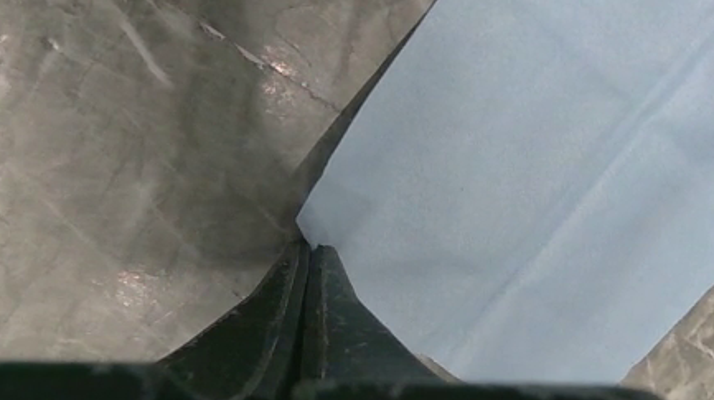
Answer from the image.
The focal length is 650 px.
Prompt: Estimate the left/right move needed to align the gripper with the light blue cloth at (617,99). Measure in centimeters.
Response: 7.4 cm right

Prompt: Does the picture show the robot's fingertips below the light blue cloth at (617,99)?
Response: yes

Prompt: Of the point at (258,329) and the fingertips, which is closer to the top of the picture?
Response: the fingertips

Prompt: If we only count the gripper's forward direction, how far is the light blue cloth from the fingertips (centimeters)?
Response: 3.7 cm

